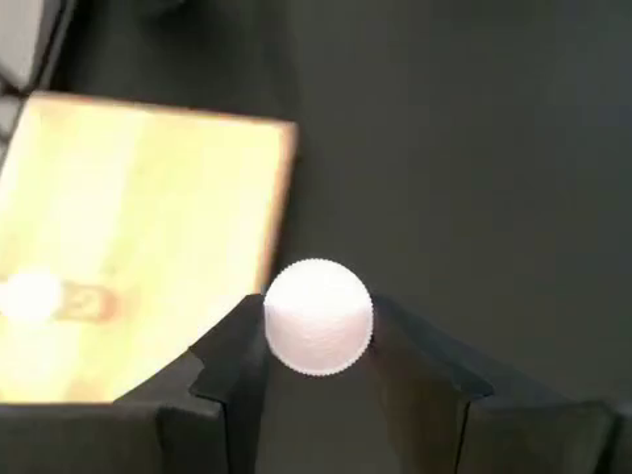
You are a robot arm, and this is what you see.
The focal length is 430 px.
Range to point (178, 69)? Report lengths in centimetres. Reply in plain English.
The camera is separated from point (178, 69) by 35.3 cm.
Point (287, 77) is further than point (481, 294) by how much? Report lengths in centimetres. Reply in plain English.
The distance from the camera to point (287, 77) exceeds that to point (481, 294) by 5.0 cm.
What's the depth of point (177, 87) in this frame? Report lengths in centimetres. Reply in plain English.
The estimated depth of point (177, 87) from the camera is 34.9 cm.
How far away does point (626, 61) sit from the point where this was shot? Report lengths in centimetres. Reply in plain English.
Looking through the camera, point (626, 61) is about 33.8 cm away.
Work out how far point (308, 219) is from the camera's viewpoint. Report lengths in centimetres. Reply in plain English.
In camera coordinates, point (308, 219) has a depth of 31.6 cm.
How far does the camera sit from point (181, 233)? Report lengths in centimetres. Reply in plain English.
The camera is separated from point (181, 233) by 27.4 cm.
